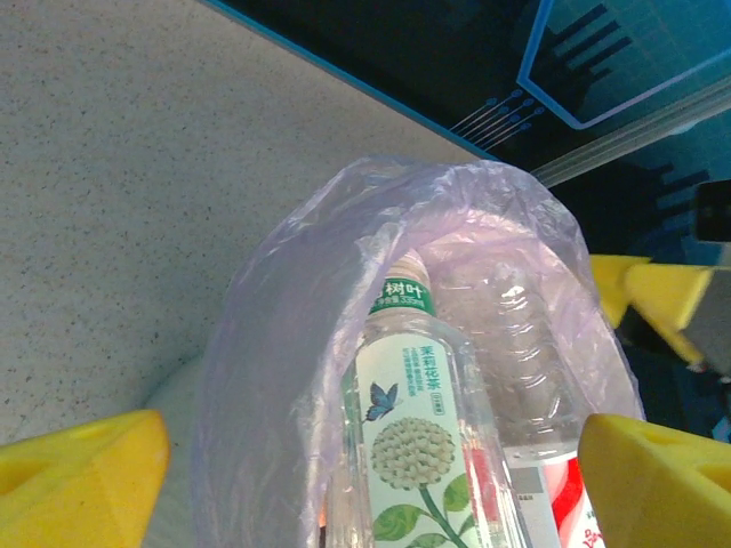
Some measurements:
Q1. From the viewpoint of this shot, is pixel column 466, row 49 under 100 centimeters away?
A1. yes

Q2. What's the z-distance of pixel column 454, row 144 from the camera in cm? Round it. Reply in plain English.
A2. From where the picture was taken, pixel column 454, row 144 is about 82 centimeters away.

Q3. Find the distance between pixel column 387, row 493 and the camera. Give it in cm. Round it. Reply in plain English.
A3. In this image, the depth of pixel column 387, row 493 is roughly 13 centimeters.

